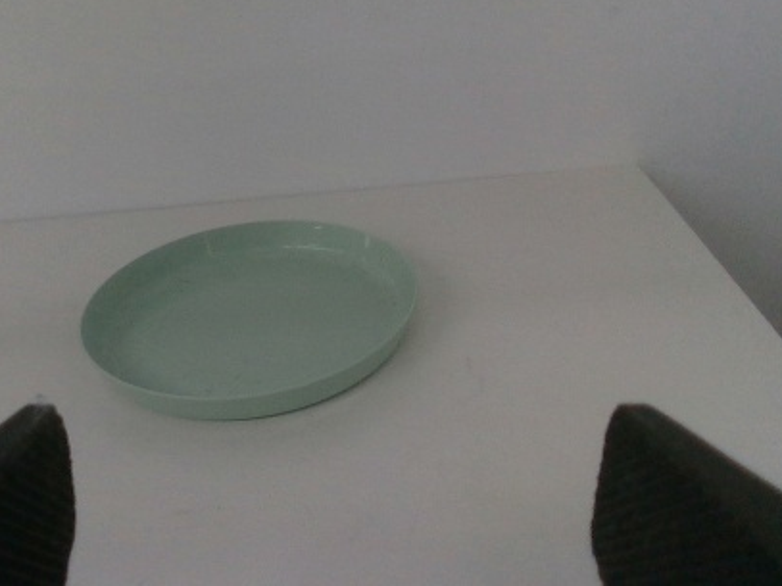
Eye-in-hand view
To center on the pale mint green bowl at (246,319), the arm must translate left.
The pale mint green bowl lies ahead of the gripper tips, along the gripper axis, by 13.4 in.
